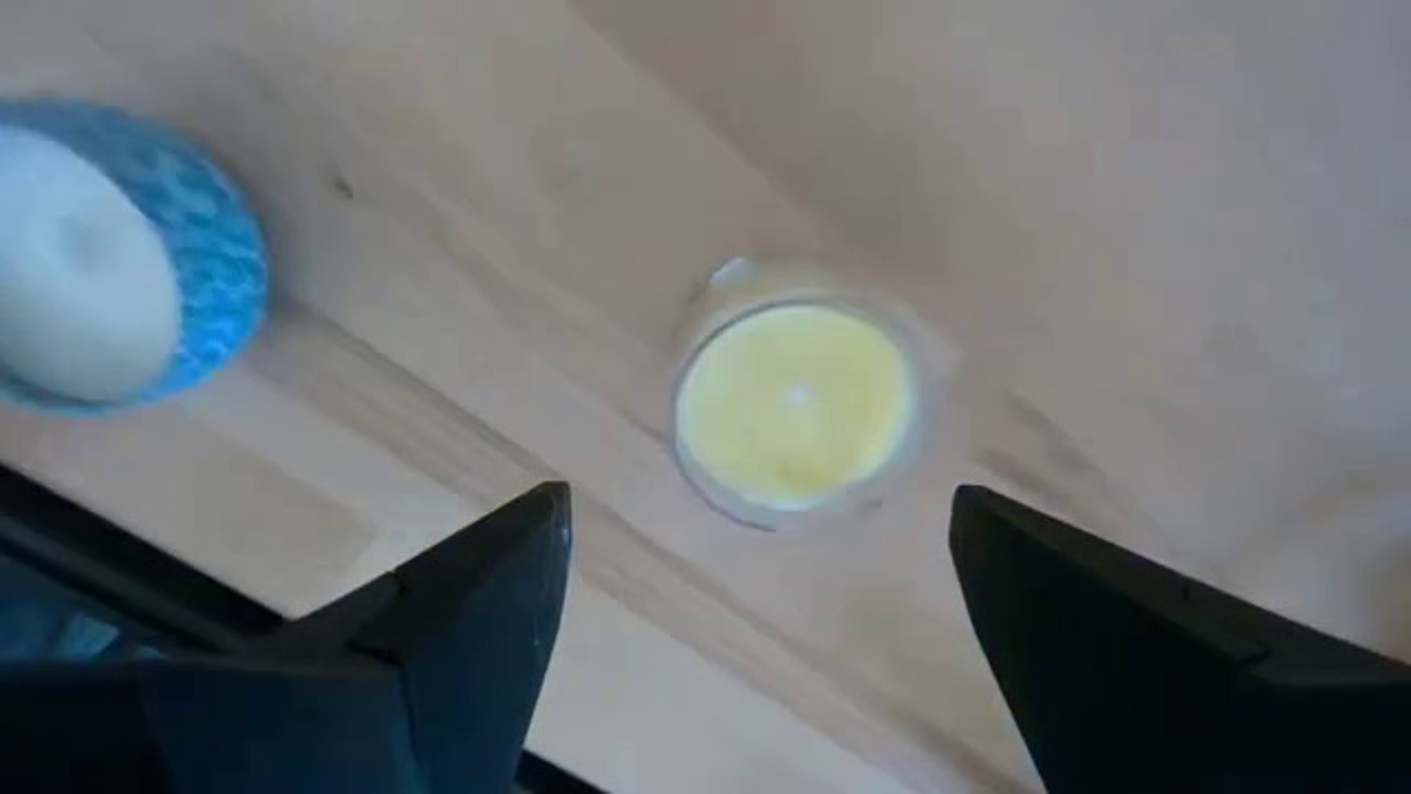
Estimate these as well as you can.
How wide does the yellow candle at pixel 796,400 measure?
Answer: 43 millimeters
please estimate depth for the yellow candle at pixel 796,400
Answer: 144 millimeters
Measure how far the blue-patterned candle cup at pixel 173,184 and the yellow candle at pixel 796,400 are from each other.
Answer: 127 millimeters
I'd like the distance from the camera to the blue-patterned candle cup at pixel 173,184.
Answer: 135 millimeters
